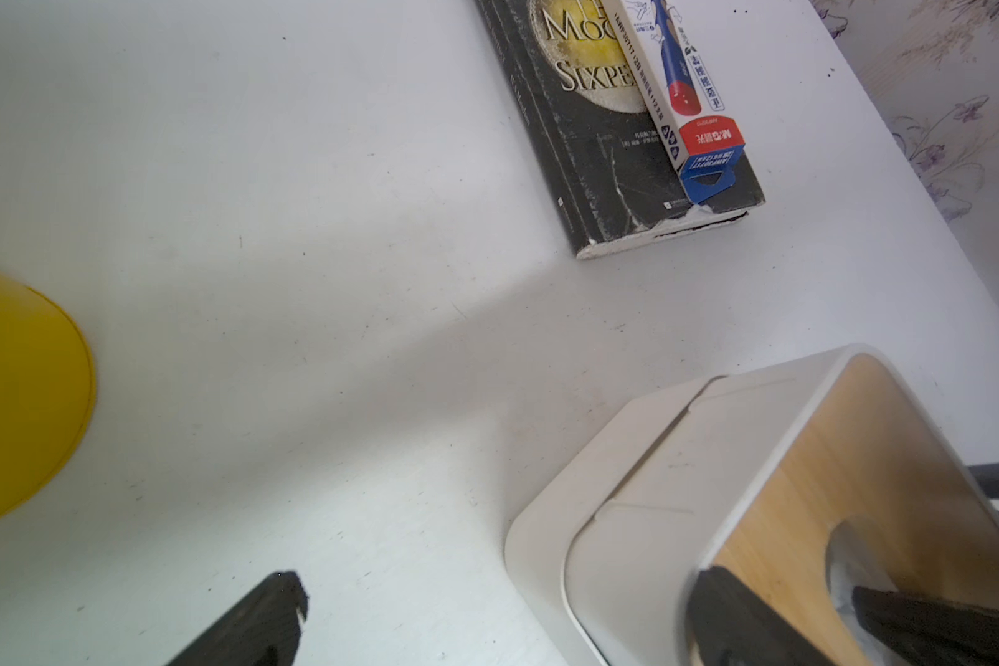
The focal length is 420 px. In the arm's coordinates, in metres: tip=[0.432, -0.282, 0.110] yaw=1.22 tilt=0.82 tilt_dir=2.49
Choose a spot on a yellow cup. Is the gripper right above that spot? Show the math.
Yellow cup: at (2, 376)
Spot straight below the gripper: (431, 542)
Gap right in the image ≈ -0.132 m
Gap up in the image ≈ 0.049 m
Image right, in the arm's axes = (cos(yaw), sin(yaw)) = (cos(1.22), sin(1.22)) = (0.344, 0.939)
Image up, in the arm's axes = (-sin(yaw), cos(yaw)) = (-0.939, 0.344)
Move = gap right * image right + gap up * image up = -0.132 * (0.344, 0.939) + 0.049 * (-0.939, 0.344) = (-0.091, -0.107) m
New position = tip + move = (0.432, -0.282) + (-0.091, -0.107) = (0.341, -0.389) m
Length of the move = sqrt((-0.091)^2 + (-0.107)^2) = 0.140 m
Lined up (within 0.02 m)? 0.140 >= 0.02, so no
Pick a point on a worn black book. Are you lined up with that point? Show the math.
Worn black book: at (625, 205)
Spot straight below the gripper: (431, 542)
Gap right in the image ≈ 0.104 m
Gap up in the image ≈ 0.171 m
Image right, in the arm's axes = (cos(yaw), sin(yaw)) = (cos(1.22), sin(1.22)) = (0.344, 0.939)
Image up, in the arm's axes = (-sin(yaw), cos(yaw)) = (-0.939, 0.344)
Move = gap right * image right + gap up * image up = 0.104 * (0.344, 0.939) + 0.171 * (-0.939, 0.344) = (-0.125, 0.156) m
New position = tip + move = (0.432, -0.282) + (-0.125, 0.156) = (0.307, -0.126) m
Length of the move = sqrt((-0.125)^2 + 0.156^2) = 0.200 m
Lined up (within 0.02 m)? 0.200 >= 0.02, so no
